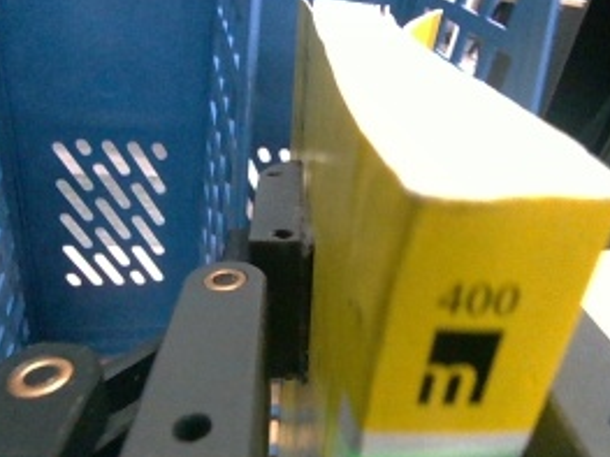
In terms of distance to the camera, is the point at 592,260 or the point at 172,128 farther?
the point at 172,128

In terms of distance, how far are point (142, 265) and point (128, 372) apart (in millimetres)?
207

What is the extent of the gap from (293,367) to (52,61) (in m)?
0.17

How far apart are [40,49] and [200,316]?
0.17 m

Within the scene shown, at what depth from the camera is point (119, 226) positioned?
25.2 cm

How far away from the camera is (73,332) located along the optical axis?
28.5 centimetres

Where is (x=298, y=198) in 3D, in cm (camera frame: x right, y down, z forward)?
(-0.1, -0.6, 10.2)

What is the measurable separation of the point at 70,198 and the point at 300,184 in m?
0.17

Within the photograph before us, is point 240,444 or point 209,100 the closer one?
point 240,444

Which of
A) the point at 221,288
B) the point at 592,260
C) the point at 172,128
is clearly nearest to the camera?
the point at 592,260

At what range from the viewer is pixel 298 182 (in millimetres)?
111

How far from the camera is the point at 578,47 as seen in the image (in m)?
1.47

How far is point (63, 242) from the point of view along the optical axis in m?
0.25

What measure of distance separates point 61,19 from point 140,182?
3.05 inches

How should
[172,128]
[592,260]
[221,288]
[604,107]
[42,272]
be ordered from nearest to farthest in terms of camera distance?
1. [592,260]
2. [221,288]
3. [172,128]
4. [42,272]
5. [604,107]

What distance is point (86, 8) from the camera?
190mm

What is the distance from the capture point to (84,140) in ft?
0.73

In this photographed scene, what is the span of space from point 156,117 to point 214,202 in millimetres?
63

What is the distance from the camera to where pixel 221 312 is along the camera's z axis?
0.07 metres

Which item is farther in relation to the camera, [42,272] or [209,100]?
[42,272]

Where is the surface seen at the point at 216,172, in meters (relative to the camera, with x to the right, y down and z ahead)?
(-0.031, -0.020, 0.180)

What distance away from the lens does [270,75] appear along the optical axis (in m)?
0.22

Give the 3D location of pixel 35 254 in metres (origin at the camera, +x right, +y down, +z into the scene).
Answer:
(-0.132, 0.012, 0.250)
